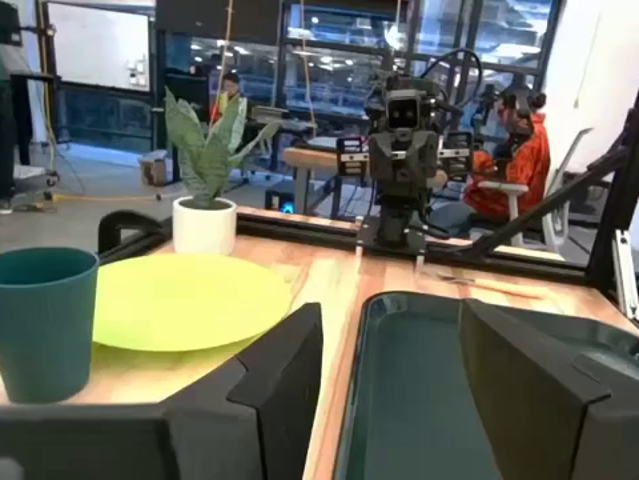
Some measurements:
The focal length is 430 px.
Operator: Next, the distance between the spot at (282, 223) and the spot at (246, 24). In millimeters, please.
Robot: about 3892 millimeters
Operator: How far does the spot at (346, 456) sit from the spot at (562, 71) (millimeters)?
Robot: about 4094 millimeters
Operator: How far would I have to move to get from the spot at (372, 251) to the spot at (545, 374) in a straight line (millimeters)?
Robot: about 688 millimeters
